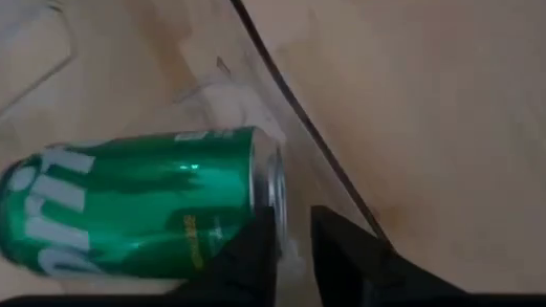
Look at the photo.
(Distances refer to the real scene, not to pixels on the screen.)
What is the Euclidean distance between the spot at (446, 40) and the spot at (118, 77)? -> 18.3 centimetres
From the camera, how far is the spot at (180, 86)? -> 19.5 centimetres
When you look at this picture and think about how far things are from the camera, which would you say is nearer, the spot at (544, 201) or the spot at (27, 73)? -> the spot at (544, 201)
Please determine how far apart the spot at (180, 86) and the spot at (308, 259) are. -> 12.1 centimetres
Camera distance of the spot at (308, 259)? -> 18.4 centimetres
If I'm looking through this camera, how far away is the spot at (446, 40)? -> 18.0 centimetres
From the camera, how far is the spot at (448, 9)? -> 18.1 centimetres
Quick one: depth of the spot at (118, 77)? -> 19.9 centimetres
